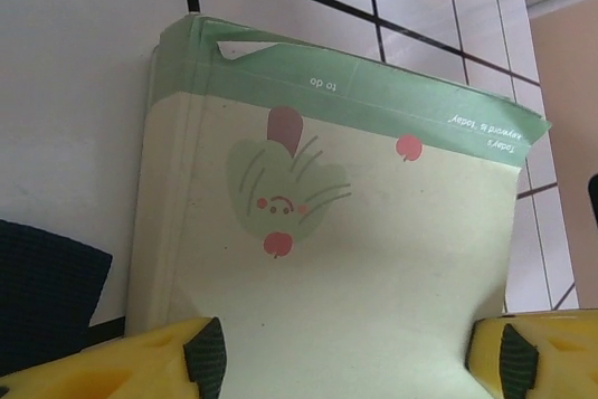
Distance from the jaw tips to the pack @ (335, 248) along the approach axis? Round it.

2 cm

